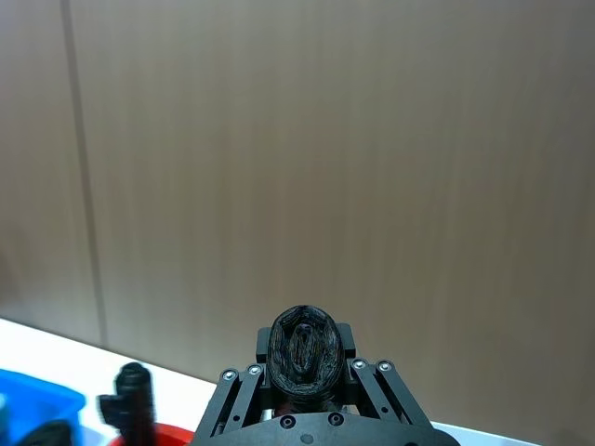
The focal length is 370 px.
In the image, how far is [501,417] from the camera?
443 mm

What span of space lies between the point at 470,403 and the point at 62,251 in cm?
70.1

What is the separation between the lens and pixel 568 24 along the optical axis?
0.339m

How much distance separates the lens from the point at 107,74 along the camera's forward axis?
0.546 metres

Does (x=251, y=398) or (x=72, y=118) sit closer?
(x=251, y=398)

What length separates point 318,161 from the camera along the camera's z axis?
0.457 metres

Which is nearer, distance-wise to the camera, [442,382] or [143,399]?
[143,399]

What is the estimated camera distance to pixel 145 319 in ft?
2.051

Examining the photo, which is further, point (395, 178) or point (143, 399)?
point (395, 178)

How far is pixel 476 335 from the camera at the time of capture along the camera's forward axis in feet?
1.419

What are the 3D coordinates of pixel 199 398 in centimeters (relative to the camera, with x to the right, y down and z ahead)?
(-15.0, 27.3, 56.8)

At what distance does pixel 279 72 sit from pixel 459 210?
0.270 m

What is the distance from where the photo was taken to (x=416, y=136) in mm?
409

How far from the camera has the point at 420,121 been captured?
0.404 meters

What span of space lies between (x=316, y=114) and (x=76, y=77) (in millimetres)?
401

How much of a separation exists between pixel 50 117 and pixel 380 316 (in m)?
0.612

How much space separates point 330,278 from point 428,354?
155 mm

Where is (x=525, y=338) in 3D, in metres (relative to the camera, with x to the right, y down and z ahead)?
(0.262, 0.131, 0.413)

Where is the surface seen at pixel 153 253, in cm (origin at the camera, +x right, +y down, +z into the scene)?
(-22.8, 4.8, 58.7)

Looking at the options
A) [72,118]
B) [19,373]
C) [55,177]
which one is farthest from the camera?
[55,177]

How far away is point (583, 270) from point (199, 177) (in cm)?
47.7

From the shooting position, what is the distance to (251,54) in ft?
1.502

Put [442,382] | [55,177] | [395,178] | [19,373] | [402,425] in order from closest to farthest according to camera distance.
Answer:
[402,425]
[395,178]
[442,382]
[19,373]
[55,177]
